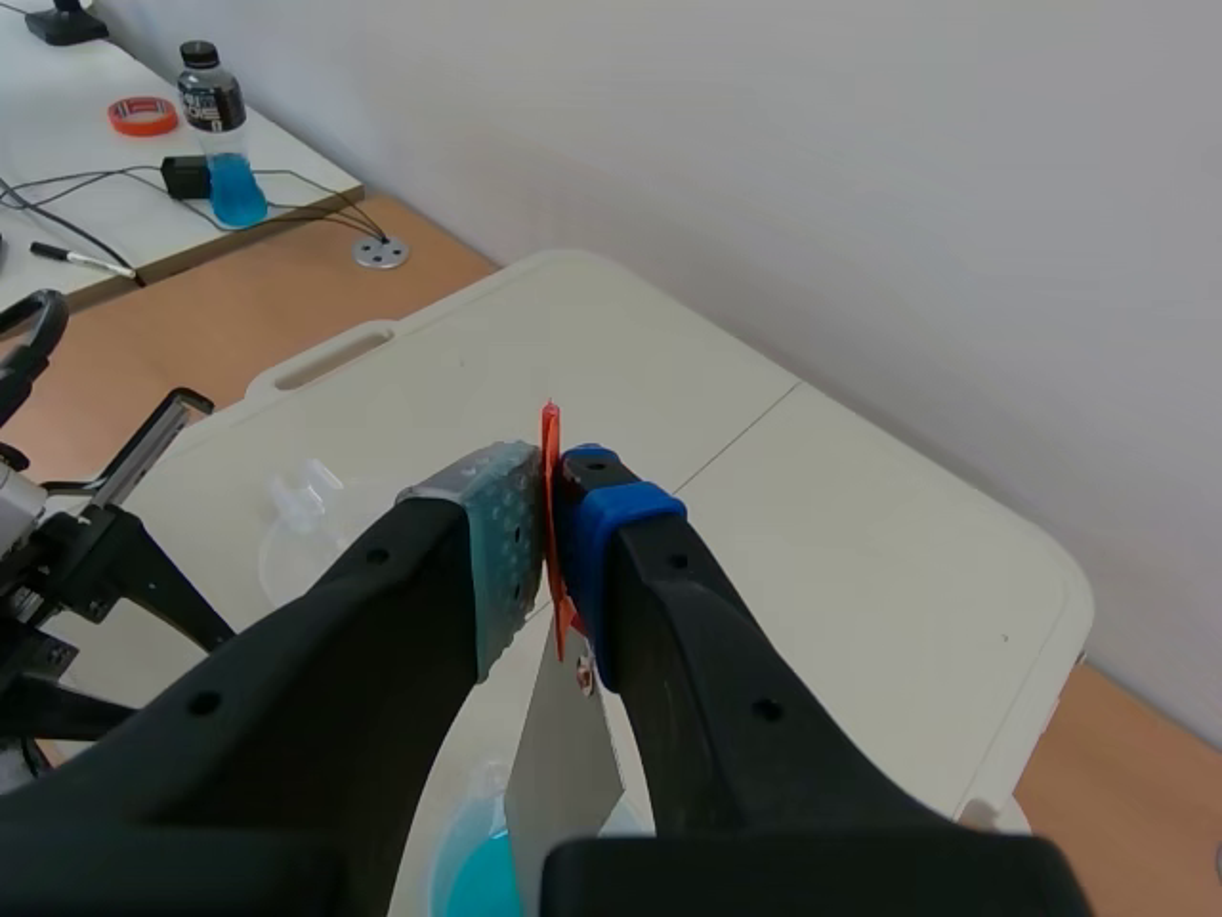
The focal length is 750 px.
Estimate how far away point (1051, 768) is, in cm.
67.8
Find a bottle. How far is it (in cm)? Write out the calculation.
Pixel: (214, 106)
Opposite edges: (199, 41), (241, 226)
Apparent span = sqrt((241 - 199)^2 + (226 - 41)^2) = 190 px
Real span ≈ 22.5 cm
Distance = focal length * real span / apparent span = 750 * 22.5 / 190 = 88.8 cm
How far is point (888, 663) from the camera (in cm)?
46.7
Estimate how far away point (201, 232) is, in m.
0.980
